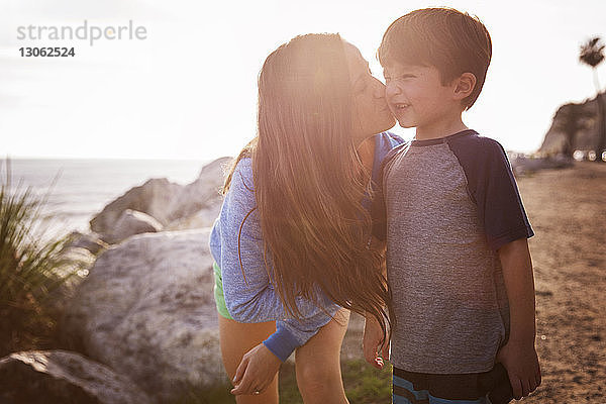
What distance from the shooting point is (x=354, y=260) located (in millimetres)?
2057

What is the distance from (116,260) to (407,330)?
3484 millimetres

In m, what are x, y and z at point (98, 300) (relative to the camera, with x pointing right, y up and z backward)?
(-1.78, -0.85, -4.35)

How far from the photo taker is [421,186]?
1808mm

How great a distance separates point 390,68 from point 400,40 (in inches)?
4.2

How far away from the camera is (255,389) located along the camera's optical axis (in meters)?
2.08

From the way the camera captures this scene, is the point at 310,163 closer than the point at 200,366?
Yes

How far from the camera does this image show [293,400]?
12.0ft

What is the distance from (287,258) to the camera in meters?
2.02

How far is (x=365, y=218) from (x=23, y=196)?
3998 mm

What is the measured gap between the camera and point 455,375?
1783 millimetres

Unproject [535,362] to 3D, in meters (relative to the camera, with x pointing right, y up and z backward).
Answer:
(0.79, -0.54, -1.70)

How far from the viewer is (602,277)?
617 centimetres

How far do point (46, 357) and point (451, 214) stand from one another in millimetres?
3099

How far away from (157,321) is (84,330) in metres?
0.81

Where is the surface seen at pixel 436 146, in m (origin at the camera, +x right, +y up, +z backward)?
(0.48, 0.20, -1.81)

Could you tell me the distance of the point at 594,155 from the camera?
52000 mm

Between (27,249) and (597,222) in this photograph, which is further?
(597,222)

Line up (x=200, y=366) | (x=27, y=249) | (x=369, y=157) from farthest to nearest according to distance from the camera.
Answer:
(x=27, y=249) > (x=200, y=366) > (x=369, y=157)

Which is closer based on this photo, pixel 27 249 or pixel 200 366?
pixel 200 366

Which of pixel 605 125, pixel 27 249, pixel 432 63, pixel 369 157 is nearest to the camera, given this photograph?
pixel 432 63

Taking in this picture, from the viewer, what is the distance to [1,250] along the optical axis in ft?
14.4

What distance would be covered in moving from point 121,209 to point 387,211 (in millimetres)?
11531
